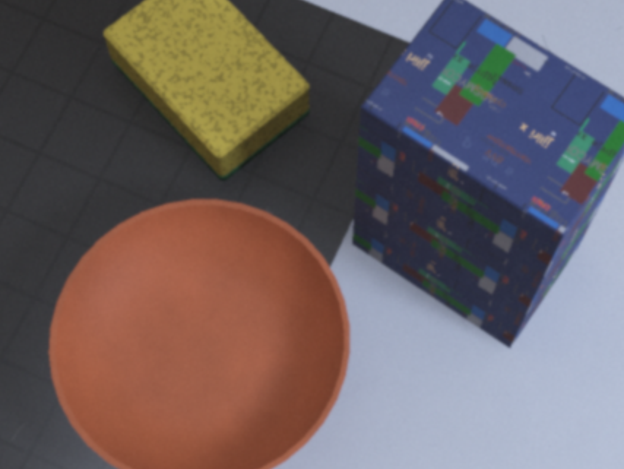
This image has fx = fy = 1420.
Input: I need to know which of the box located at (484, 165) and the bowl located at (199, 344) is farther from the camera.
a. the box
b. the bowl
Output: b
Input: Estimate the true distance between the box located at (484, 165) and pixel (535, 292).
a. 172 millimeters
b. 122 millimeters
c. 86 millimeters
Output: c
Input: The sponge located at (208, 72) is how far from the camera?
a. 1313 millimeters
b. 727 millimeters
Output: b
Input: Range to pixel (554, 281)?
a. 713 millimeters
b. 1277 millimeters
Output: a
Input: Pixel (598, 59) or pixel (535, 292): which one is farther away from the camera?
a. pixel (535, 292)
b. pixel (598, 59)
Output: b
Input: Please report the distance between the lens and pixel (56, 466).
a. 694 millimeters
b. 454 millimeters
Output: a
